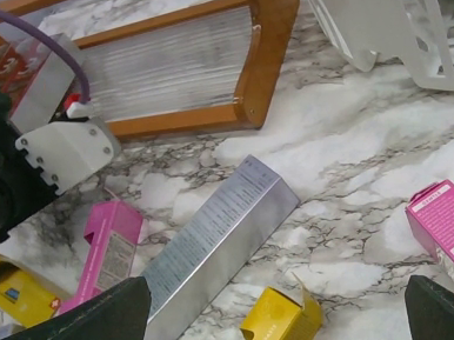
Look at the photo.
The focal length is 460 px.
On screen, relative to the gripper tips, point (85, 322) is lower.
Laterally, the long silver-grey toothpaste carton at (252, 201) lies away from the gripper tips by 0.9in left.
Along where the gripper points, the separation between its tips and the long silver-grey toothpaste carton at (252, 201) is 6.2in.
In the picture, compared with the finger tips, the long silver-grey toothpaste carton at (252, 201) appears higher.
